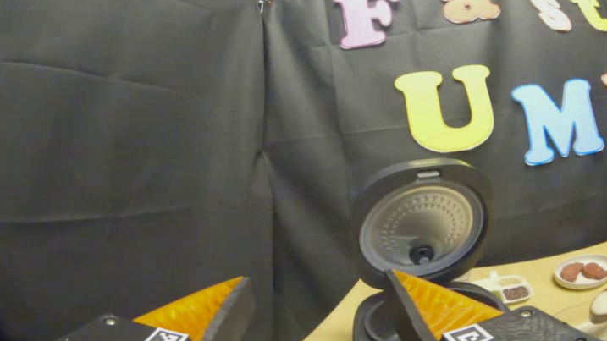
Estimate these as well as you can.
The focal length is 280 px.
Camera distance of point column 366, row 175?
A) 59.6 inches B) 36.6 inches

B)

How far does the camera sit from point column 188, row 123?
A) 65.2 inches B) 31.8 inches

B)

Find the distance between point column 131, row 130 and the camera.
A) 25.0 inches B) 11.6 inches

A)

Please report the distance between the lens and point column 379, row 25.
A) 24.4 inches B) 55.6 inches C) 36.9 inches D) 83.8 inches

C)

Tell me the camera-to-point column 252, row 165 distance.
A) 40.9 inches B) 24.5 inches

A)

